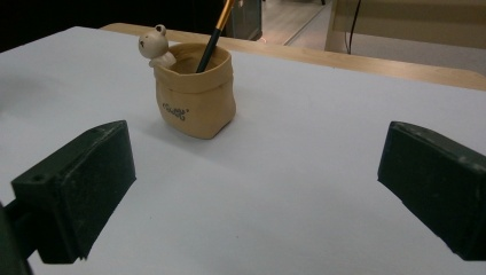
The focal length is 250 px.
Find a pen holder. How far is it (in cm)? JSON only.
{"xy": [196, 103], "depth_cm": 23.2}
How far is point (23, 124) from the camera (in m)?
0.303
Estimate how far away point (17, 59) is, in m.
0.456
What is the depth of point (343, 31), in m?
1.389
